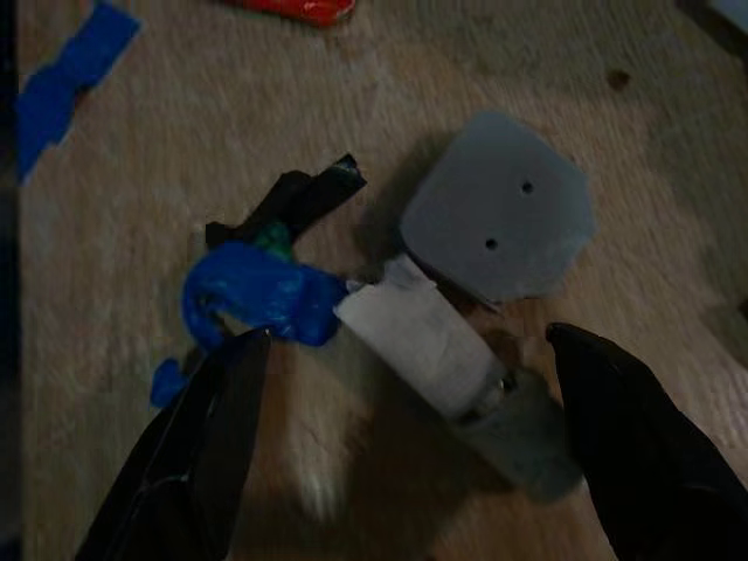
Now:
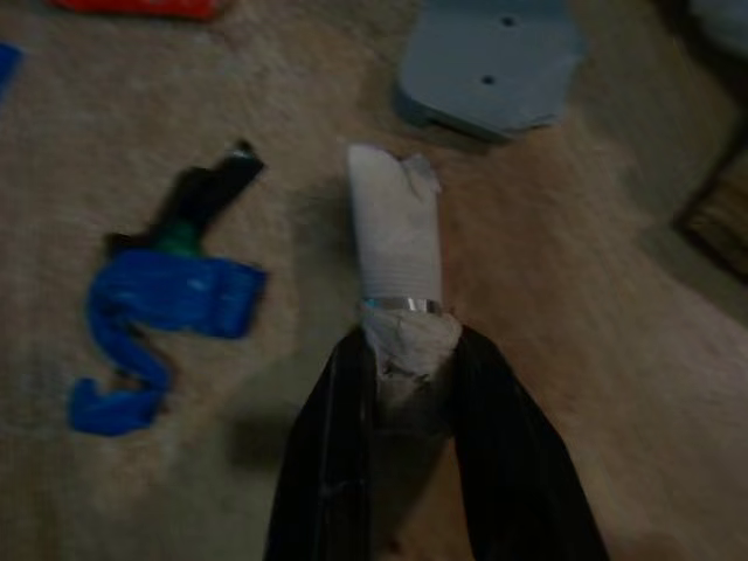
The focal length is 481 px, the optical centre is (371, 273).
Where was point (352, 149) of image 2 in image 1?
moved
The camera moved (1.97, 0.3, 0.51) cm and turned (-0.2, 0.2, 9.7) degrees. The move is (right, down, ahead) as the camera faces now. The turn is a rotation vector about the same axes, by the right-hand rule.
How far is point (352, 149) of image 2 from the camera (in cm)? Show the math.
In image 1: it moved, so can't triangulate
Estimated depth ≈ 11.0 cm
